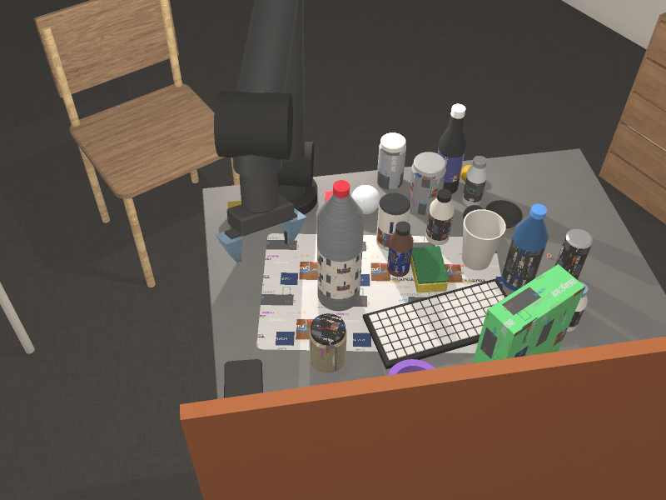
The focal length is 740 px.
checking depth order, the jar @ column 391, row 161 or the point at column 189, row 319 nearer the camera?
jar @ column 391, row 161
checking depth order, the point at column 134, row 142 or the cup @ column 479, row 247 nearer the camera?
cup @ column 479, row 247
checking depth order, the can @ column 390, row 217 or the point at column 635, row 354 nearer the camera?
point at column 635, row 354
checking depth order, the point at column 365, row 287 or the point at column 270, row 61 nearer the camera?
point at column 270, row 61
checking depth order, the point at column 539, row 332 or the point at column 494, row 293 nearer the camera?
point at column 539, row 332
What's the length of the vector from the point at column 539, row 332 to the can @ column 390, row 217 (meters)? Digits only.
0.40
